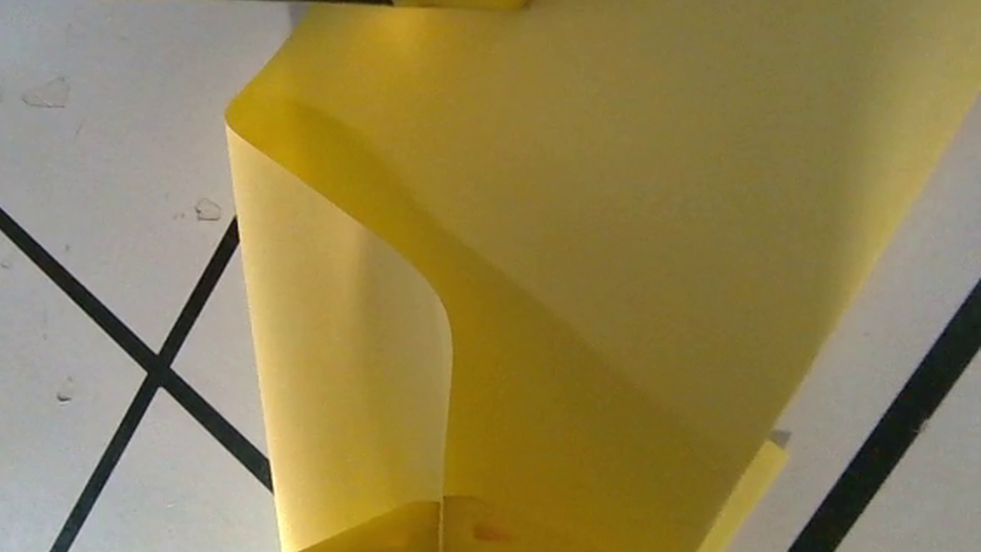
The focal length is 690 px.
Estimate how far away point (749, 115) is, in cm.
8.9
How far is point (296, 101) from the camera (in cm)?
12.0
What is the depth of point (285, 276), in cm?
11.7
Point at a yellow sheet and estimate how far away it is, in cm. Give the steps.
Position in the image: (643, 177)
Opposite edges: (242, 218), (900, 218)
Apparent size = 900 - 242 = 658 px
Real size ≈ 9.8 cm
Distance = focal length * real size / apparent size = 690 * 9.8 / 658 = 10.3 cm
